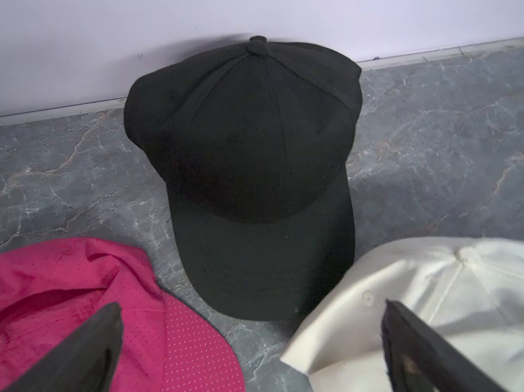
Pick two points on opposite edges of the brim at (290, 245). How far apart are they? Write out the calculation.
Actual size ≈ 16.8 cm
Endpoints: (181, 259), (354, 238)
Size in the image = sqrt((354 - 181)^2 + (259 - 238)^2) = 174 px
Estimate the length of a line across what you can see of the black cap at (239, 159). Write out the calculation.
Actual size ≈ 21.2 cm
Endpoints: (232, 315), (246, 42)
Size in the image = sqrt((246 - 232)^2 + (315 - 42)^2) = 273 px
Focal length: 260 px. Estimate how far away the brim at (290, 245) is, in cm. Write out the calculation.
Depth = focal length * actual size / size in the image = 260 * 16.8 / 174 = 25.1 cm
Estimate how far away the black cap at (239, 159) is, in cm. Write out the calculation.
Depth = focal length * actual size / size in the image = 260 * 21.2 / 273 = 20.2 cm
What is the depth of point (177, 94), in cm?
18.8
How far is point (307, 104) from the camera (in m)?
0.193
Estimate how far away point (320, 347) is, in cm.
18.1
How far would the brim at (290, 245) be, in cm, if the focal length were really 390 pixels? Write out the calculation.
Depth = focal length * actual size / size in the image = 390 * 16.8 / 174 = 37.7 cm
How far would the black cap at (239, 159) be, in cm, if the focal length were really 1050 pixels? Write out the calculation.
Depth = focal length * actual size / size in the image = 1050 * 21.2 / 273 = 81.5 cm
